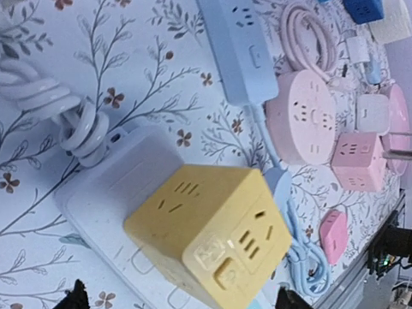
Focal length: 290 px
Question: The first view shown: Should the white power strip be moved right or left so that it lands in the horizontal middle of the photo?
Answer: Right.

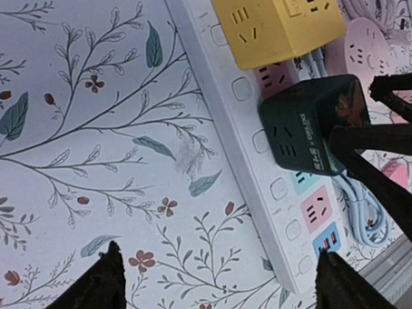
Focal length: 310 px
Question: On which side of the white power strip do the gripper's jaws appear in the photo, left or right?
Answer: Left.

